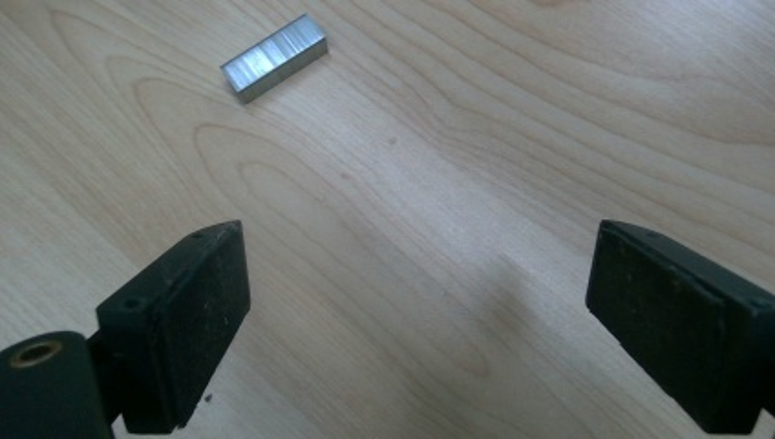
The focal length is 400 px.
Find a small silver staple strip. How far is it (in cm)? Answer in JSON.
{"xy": [295, 46], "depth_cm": 13.6}
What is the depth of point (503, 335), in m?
0.12
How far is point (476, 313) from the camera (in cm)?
12.4
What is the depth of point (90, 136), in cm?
13.7
